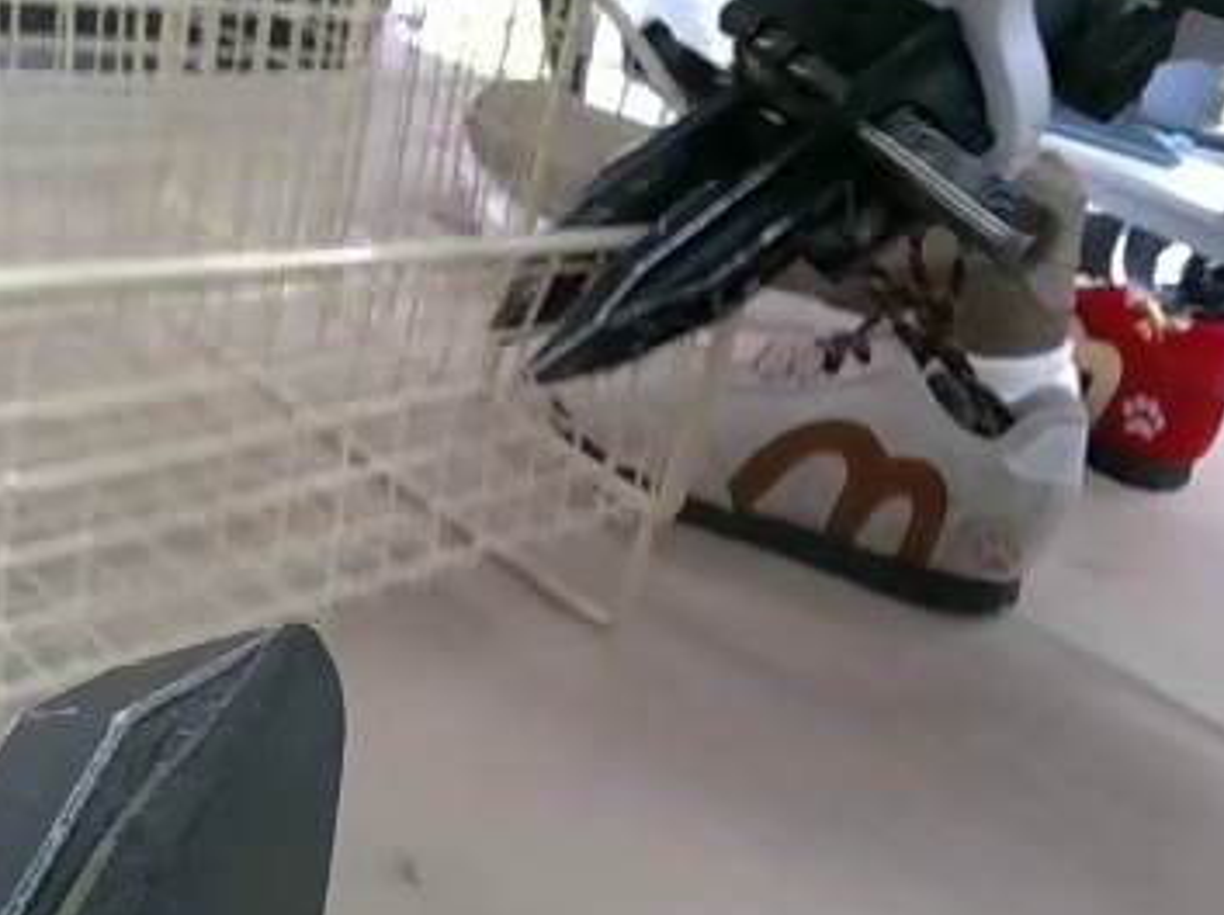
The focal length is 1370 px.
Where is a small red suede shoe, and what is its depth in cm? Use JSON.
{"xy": [1159, 369], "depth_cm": 54.2}
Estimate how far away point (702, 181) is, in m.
0.327
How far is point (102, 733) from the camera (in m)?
0.072
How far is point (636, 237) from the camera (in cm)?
31.4
